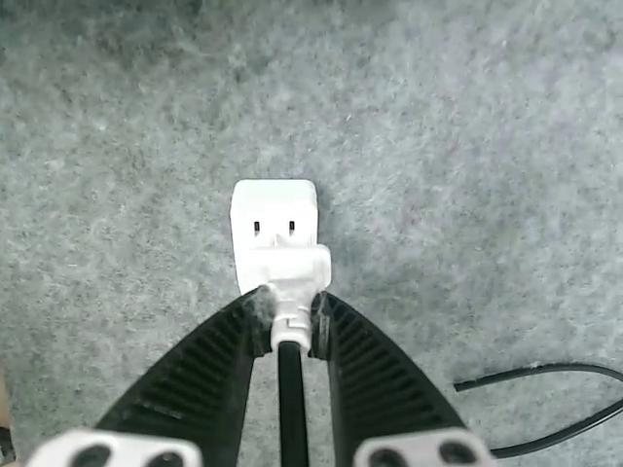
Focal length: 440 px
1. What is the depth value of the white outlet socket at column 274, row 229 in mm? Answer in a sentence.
The distance between the camera and the white outlet socket at column 274, row 229 comes out to 148 mm.
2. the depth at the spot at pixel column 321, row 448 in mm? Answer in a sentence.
Seen from the camera, the spot at pixel column 321, row 448 lies at a depth of 236 mm.
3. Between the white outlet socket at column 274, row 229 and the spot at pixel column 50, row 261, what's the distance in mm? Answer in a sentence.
From the white outlet socket at column 274, row 229 to the spot at pixel column 50, row 261 it is 103 mm.
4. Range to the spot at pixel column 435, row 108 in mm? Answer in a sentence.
In camera coordinates, the spot at pixel column 435, row 108 has a depth of 162 mm.
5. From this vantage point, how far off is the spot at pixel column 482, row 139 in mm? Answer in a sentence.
Judging by eye, the spot at pixel column 482, row 139 is 168 mm from the camera.
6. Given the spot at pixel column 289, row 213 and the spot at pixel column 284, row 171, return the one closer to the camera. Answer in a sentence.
From the camera's viewpoint, the closer of the spot at pixel column 289, row 213 and the spot at pixel column 284, row 171 is the spot at pixel column 289, row 213.
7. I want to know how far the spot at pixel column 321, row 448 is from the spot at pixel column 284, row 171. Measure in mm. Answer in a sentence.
The Euclidean distance from the spot at pixel column 321, row 448 to the spot at pixel column 284, row 171 measures 154 mm.
